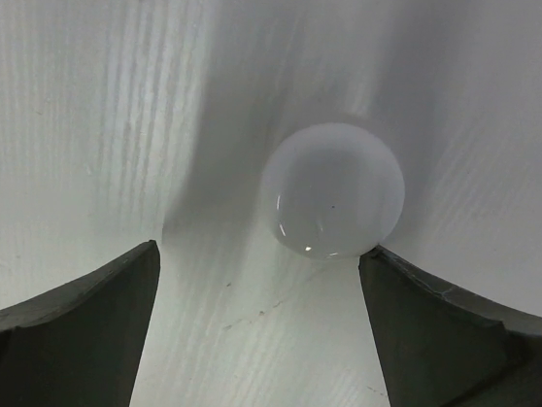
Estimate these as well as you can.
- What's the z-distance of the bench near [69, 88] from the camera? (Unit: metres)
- Roughly 0.13m.
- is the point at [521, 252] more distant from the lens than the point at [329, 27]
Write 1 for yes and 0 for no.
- 1
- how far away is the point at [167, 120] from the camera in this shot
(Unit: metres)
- Roughly 0.14m.
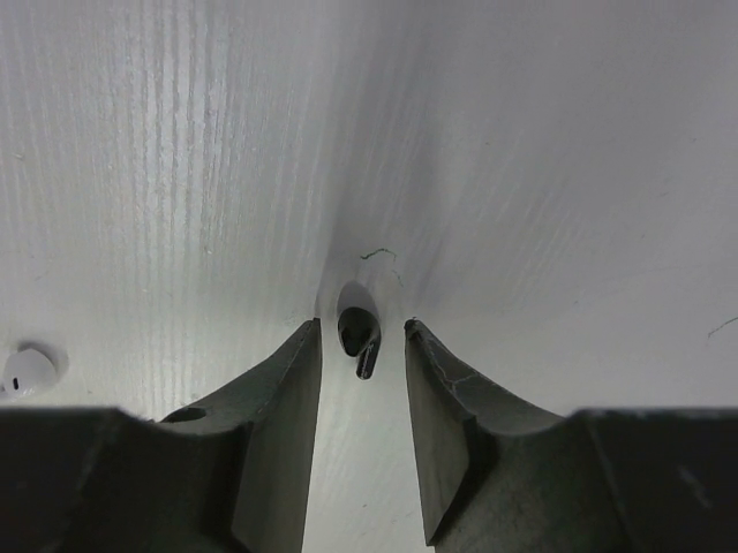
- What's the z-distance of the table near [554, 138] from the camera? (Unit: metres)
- Roughly 0.13m.
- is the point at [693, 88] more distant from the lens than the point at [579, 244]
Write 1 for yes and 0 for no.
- 0
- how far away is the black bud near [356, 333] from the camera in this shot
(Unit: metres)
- Roughly 0.15m.
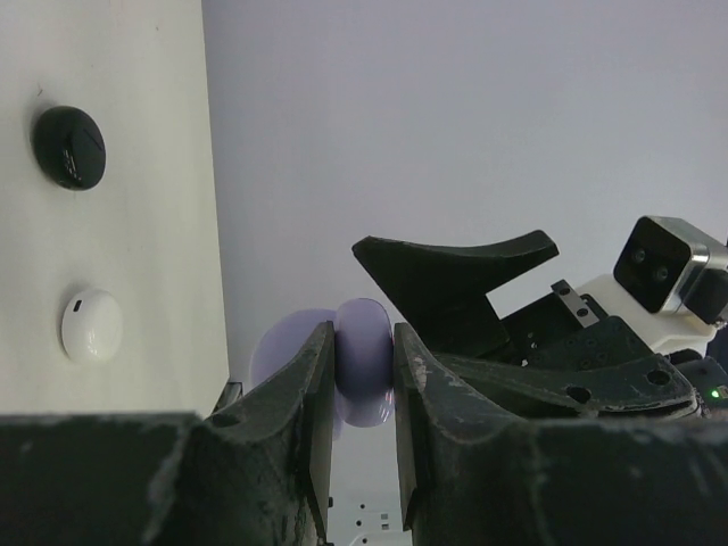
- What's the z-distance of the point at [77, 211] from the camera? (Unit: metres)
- Roughly 0.29m.
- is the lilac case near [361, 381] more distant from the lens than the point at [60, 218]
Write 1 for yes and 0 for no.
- 0
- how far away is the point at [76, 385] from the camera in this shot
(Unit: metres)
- Roughly 0.28m.
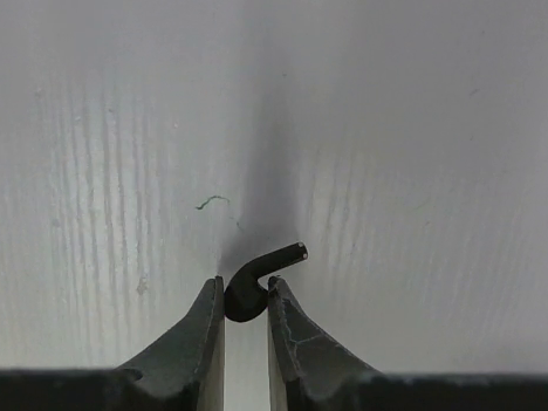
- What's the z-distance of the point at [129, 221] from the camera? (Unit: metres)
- Roughly 0.15m.
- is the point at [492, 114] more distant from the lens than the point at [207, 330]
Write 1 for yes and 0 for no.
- 1
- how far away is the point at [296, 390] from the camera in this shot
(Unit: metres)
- Roughly 0.06m.
